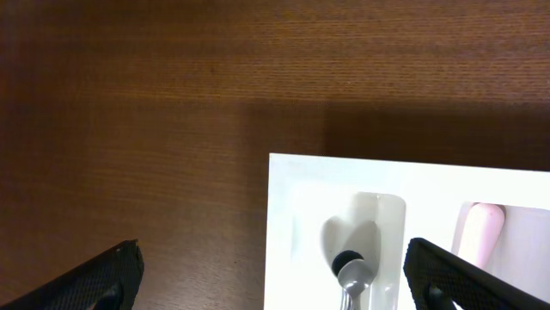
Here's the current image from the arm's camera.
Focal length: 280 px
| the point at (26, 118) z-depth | 33.6 centimeters |
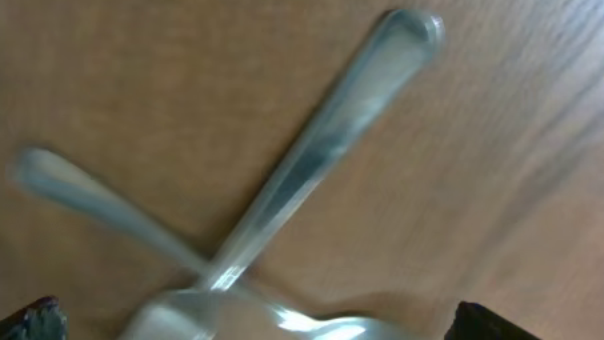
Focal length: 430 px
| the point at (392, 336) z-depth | 17.3 centimeters |
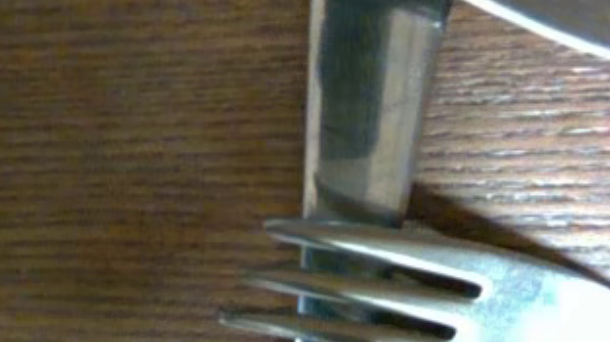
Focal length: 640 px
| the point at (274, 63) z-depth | 8.2 centimeters |
